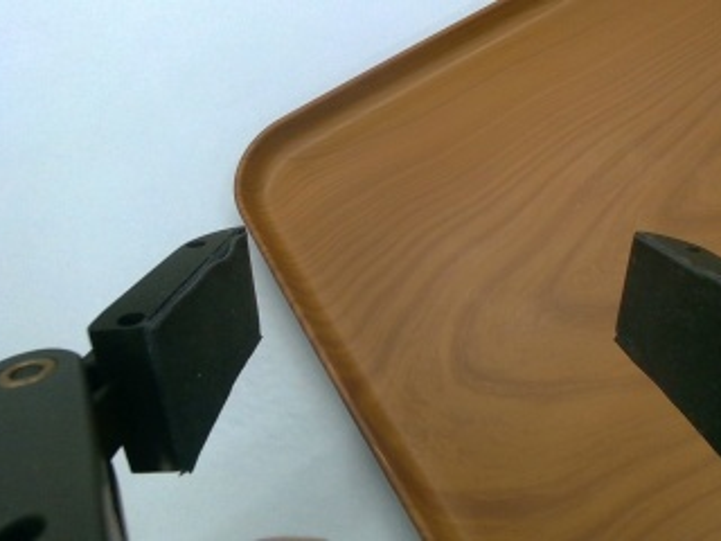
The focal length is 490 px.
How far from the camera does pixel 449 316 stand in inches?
6.65

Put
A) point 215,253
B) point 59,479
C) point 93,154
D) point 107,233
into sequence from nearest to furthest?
point 59,479 → point 215,253 → point 107,233 → point 93,154

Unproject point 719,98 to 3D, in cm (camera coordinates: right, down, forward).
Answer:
(14.6, -7.0, 18.5)

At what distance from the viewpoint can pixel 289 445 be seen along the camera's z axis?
16.4cm

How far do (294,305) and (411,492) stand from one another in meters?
0.071

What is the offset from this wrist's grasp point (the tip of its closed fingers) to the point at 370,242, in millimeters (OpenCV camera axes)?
(-11, -6, 81)

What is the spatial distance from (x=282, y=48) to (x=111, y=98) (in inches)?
3.47

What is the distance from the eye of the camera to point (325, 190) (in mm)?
201

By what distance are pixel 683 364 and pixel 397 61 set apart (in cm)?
17.3

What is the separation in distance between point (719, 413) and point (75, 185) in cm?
25.1

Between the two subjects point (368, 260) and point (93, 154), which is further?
point (93, 154)

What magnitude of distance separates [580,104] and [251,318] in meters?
0.166

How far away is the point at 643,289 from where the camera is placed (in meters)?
0.097

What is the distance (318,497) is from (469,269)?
0.091 m

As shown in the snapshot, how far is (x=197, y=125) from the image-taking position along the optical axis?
23.5cm

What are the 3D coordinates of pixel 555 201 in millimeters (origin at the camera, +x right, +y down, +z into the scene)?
(74, -26, 180)

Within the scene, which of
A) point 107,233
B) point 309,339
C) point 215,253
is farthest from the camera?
point 107,233

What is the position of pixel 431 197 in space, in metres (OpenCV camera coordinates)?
(0.028, -0.029, 0.191)

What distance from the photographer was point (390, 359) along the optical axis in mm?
167

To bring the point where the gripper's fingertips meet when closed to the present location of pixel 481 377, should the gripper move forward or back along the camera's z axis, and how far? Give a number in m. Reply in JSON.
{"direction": "forward", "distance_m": 0.051}

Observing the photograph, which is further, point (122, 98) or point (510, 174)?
point (122, 98)

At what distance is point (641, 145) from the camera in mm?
183

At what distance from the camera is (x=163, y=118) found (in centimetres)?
24.1

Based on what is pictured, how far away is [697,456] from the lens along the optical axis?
0.136m

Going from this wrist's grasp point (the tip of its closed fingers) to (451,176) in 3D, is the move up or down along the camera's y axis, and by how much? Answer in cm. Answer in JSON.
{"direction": "up", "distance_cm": 3.3}

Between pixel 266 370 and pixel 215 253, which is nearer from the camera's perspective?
pixel 215 253

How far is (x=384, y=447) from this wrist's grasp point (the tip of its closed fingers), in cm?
7.5
